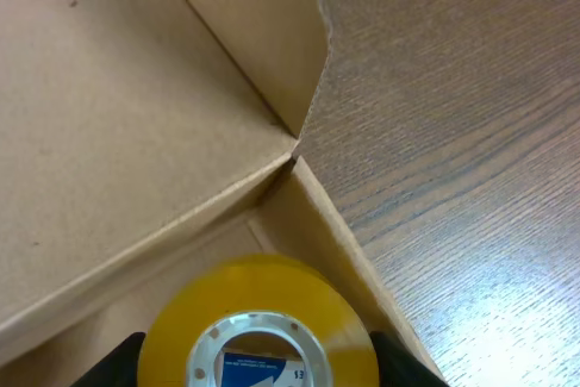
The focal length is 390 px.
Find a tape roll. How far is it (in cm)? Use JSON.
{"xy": [263, 293], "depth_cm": 8.1}
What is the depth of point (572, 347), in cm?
20.9
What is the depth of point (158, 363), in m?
0.080
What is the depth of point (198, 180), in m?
0.093
